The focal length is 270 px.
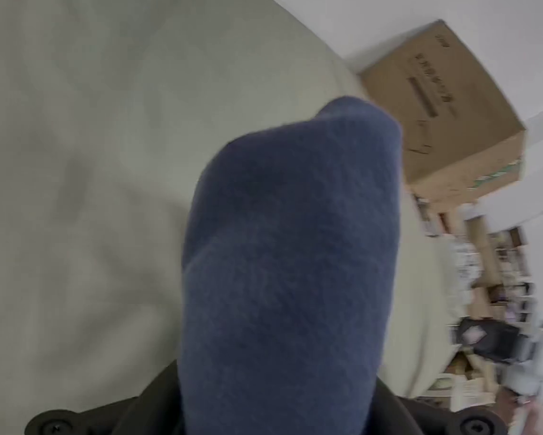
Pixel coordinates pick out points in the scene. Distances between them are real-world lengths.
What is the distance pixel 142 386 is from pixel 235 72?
0.425 meters

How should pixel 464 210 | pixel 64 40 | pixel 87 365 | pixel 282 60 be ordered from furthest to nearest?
pixel 464 210 > pixel 282 60 > pixel 64 40 > pixel 87 365

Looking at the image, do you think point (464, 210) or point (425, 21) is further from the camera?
point (464, 210)

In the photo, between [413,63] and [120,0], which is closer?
[120,0]

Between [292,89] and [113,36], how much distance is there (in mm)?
357

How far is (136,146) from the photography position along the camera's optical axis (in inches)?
8.95

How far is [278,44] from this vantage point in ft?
1.876

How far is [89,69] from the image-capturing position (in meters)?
0.211

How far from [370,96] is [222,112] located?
974mm

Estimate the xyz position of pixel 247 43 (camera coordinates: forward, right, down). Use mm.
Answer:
(463, -46, -345)

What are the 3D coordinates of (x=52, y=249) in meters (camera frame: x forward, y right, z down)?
(0.151, -0.156, 0.023)

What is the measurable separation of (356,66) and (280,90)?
2.810ft

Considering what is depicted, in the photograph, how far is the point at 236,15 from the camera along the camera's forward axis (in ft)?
1.612

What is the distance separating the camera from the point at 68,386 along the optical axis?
125 mm

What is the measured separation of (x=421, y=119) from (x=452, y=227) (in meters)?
0.664

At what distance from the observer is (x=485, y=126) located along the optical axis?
2.294 feet

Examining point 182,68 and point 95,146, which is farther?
point 182,68

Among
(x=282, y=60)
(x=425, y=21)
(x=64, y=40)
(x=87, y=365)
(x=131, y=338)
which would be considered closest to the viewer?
(x=87, y=365)

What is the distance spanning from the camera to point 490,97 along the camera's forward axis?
0.684 m

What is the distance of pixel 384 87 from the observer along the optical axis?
3.341 ft

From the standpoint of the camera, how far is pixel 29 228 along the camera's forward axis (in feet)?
0.466

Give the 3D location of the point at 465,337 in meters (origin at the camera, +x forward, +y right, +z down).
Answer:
(0.267, 0.249, 0.154)

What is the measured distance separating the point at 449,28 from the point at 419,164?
25.35 inches
